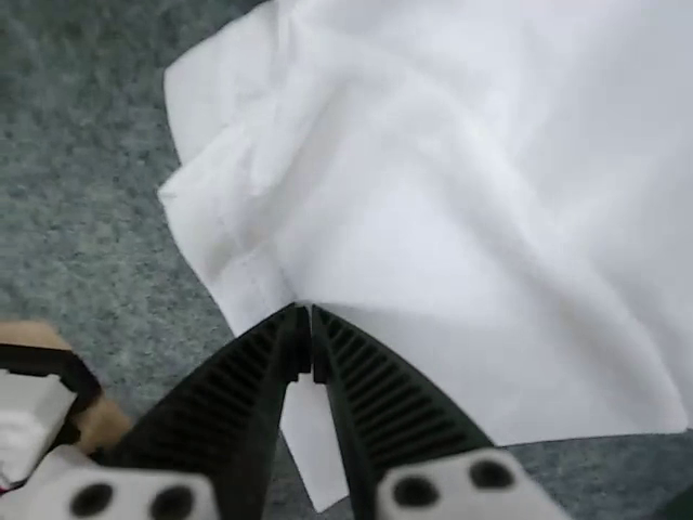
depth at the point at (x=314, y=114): 102 mm
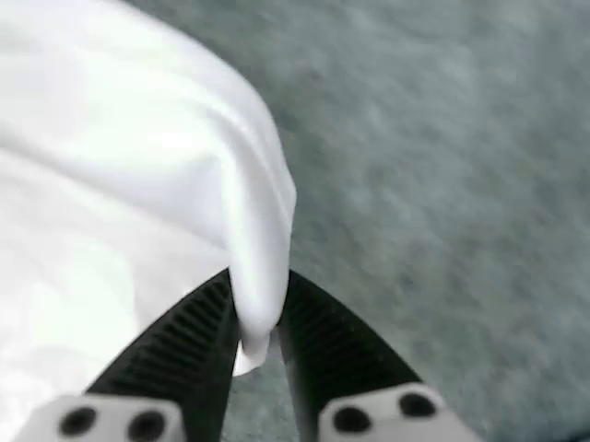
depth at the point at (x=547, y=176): 140 mm
